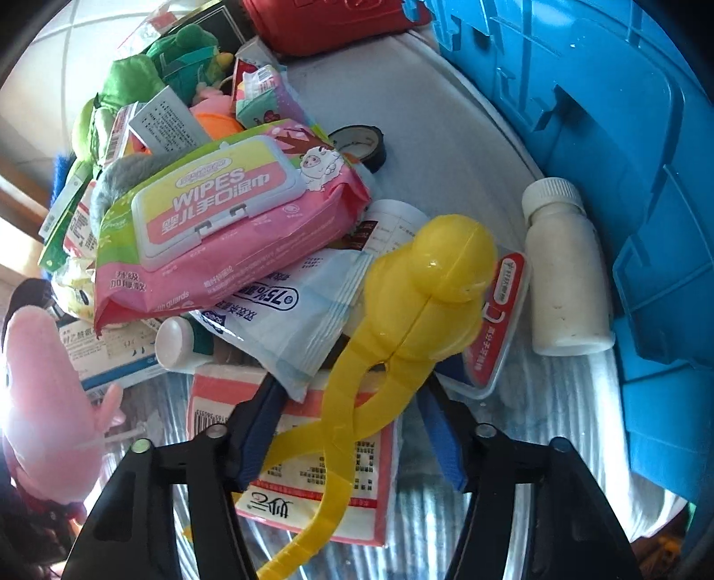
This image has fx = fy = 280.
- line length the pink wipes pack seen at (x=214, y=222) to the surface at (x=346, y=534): 15.8 cm
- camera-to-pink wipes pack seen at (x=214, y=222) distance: 11.4 cm
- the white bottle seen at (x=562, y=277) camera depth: 10.5 cm
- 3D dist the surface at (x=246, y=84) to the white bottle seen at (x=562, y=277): 27.7 cm
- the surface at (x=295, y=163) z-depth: 13.1 cm
